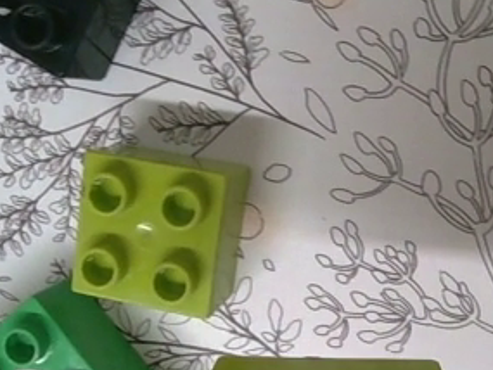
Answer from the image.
Query: After the wrist spins the camera 360 degrees about its viewing axis, where does the light green square appear, left or right?
Result: Left
Query: For someone being photographed and looking back at this camera, is the light green square on their right or left?
Result: Right
